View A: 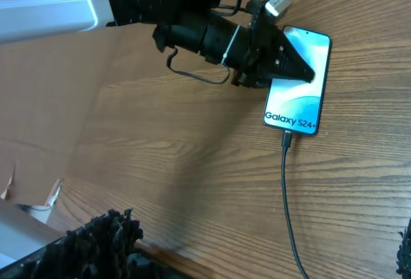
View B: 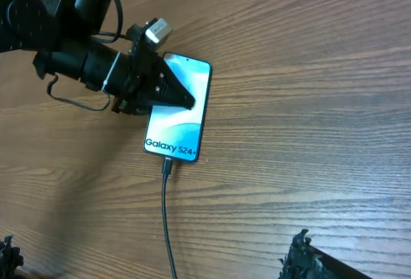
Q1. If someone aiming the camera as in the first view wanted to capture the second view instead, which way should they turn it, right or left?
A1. right

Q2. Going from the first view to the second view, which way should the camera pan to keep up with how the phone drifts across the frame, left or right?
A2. left

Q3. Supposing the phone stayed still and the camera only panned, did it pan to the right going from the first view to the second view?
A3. yes

